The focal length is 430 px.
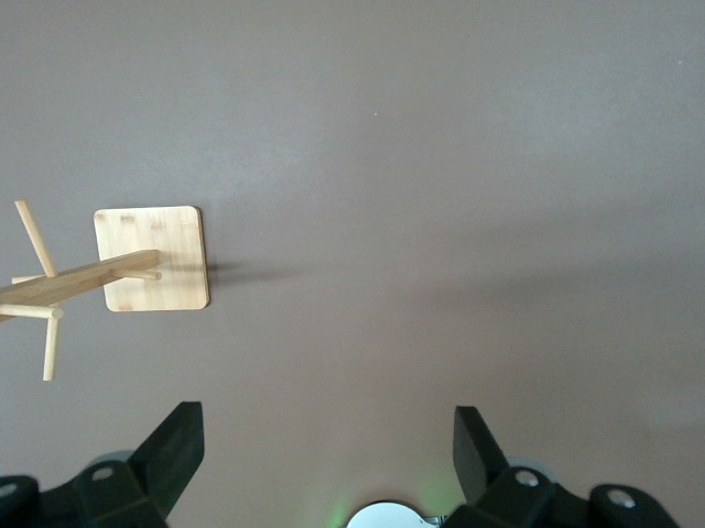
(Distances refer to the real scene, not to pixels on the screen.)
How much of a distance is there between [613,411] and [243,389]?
0.602 metres

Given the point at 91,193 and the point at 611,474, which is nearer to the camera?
the point at 91,193

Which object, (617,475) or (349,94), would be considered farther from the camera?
(617,475)

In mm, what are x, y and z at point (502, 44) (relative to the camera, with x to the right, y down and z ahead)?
(206, -315, 594)

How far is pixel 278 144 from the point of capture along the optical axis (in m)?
0.625

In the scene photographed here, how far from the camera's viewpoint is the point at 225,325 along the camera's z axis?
67.6cm

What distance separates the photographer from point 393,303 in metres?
0.664

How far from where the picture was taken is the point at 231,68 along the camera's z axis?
60.7 centimetres

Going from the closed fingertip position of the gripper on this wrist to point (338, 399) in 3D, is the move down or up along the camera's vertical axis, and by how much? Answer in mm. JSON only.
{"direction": "down", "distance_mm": 151}

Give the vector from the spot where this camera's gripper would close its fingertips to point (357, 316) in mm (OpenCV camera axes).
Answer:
(13, 12, 505)

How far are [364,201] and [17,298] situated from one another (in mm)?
427

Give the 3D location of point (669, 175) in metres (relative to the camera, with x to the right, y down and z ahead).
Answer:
(0.460, -0.137, 0.622)

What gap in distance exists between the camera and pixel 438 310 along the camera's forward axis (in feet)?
2.180

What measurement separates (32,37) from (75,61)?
0.210ft

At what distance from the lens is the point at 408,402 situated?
0.693 m

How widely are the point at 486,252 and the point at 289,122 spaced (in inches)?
13.80

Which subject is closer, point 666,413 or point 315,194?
point 315,194

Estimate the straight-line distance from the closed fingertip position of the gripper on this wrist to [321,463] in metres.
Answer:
0.614

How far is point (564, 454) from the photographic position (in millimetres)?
704

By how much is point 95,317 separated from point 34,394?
0.178m

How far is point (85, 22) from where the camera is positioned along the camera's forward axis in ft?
1.968

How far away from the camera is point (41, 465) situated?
0.727 metres

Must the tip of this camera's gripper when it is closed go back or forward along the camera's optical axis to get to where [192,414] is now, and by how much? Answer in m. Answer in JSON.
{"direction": "back", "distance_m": 0.023}

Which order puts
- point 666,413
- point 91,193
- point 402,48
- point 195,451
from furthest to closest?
point 666,413 > point 91,193 > point 402,48 > point 195,451

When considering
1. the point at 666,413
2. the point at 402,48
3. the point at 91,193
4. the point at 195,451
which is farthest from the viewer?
the point at 666,413

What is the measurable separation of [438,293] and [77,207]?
0.569 metres

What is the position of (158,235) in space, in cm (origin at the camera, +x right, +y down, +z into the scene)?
(-30.0, -5.0, 64.6)
